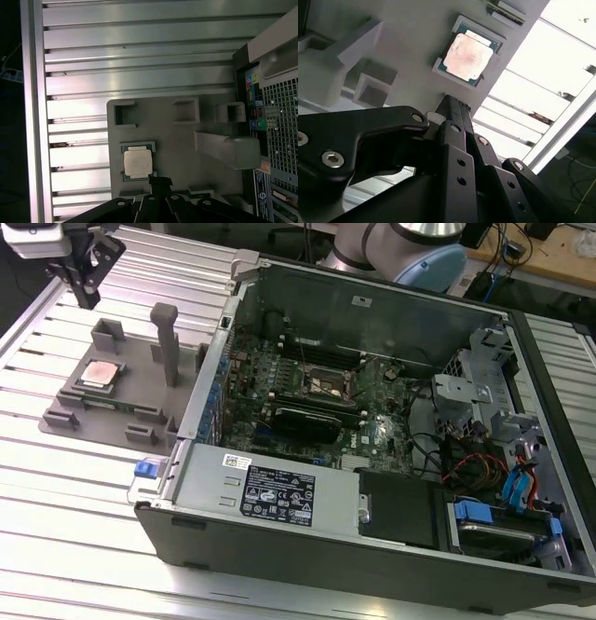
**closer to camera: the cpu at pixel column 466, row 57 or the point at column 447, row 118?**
the point at column 447, row 118

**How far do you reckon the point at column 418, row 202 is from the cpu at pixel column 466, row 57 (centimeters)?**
21.3cm

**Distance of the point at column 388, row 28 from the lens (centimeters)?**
26.9cm

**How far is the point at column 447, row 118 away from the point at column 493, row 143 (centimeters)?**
21.9cm

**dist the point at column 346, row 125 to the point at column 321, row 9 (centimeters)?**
22.4cm

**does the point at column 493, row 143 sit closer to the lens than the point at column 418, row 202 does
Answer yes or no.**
no

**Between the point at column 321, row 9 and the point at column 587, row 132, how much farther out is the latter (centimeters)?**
98.3cm

